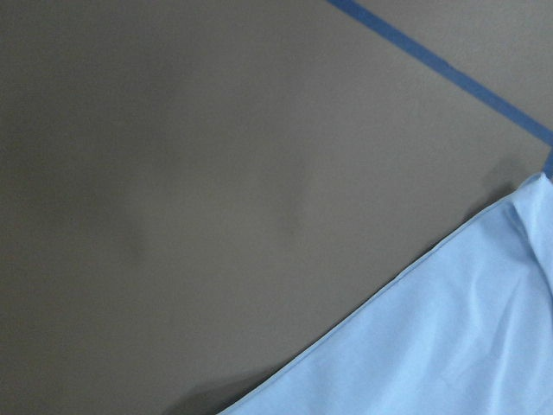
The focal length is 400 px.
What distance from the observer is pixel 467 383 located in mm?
262

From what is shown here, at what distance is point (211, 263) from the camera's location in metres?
0.239

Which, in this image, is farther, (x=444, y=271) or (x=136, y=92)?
(x=444, y=271)

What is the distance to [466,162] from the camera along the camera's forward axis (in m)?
0.263

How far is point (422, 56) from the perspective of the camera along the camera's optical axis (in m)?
0.258

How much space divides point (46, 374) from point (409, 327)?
8.57 inches

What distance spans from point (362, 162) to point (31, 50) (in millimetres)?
200

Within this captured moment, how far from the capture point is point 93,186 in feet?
0.747

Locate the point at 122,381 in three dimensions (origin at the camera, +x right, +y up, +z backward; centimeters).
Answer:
(-8.9, -9.9, -23.2)

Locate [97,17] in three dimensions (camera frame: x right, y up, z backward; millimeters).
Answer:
(-101, 108, -226)

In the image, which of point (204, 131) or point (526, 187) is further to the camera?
point (526, 187)

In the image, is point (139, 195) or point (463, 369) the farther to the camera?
point (463, 369)

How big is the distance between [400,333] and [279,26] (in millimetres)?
205

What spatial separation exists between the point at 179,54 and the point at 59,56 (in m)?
0.066

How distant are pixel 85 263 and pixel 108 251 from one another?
14 millimetres

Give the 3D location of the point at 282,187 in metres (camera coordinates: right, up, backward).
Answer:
(0.004, 0.014, -0.245)

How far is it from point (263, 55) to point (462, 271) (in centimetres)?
18.6

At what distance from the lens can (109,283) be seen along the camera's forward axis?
0.754ft

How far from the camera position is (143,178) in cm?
23.2

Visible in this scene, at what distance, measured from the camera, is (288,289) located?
9.71 inches

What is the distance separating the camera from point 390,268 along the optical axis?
256mm
